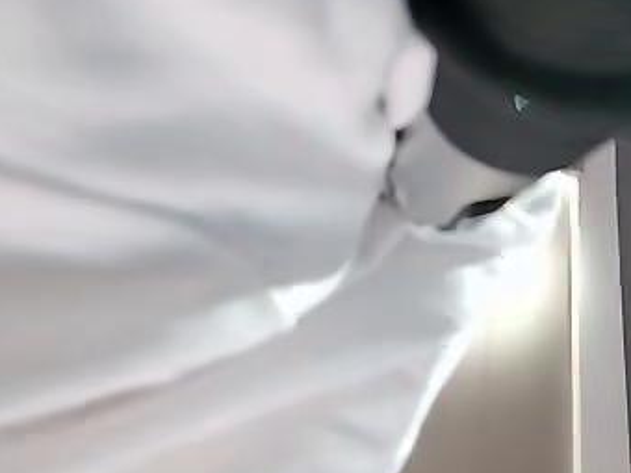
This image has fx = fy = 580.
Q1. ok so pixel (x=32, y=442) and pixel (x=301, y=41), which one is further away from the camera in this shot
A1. My answer is pixel (x=32, y=442).

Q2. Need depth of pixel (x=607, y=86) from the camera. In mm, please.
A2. About 92 mm.

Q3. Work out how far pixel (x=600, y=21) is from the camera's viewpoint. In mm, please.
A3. Roughly 75 mm.

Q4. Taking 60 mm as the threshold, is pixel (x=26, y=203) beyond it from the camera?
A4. Yes

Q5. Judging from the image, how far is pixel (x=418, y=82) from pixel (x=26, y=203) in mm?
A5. roughly 62 mm

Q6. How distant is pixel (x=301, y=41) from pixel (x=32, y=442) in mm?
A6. Around 84 mm.

